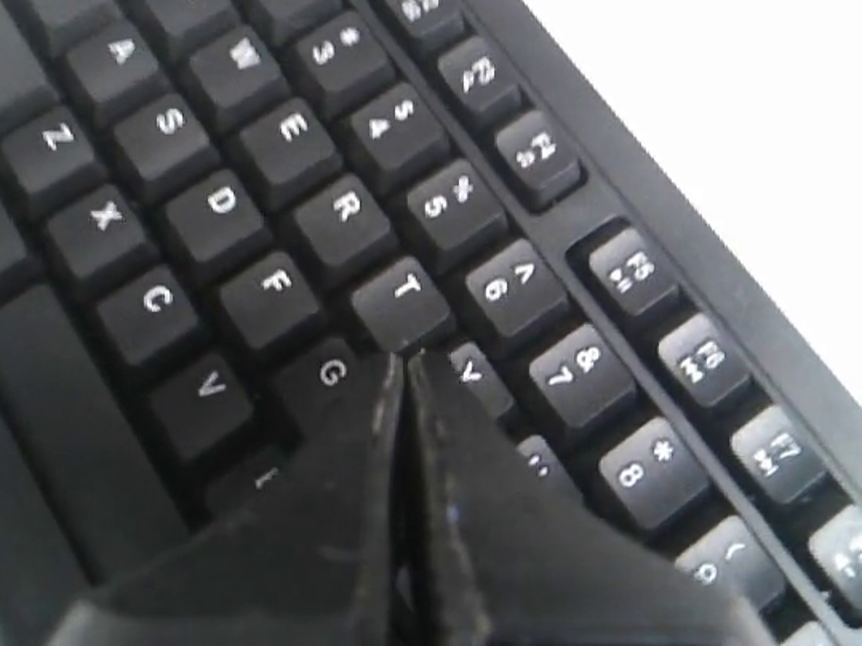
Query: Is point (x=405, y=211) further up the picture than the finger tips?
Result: Yes.
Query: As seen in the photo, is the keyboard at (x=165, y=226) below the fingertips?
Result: No.
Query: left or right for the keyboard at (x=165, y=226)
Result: Left.
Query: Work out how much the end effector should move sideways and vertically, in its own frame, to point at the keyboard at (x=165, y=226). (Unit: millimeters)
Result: 43 millimeters left, 23 millimeters up.
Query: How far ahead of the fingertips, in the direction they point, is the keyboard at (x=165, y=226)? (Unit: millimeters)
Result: 36 millimeters.
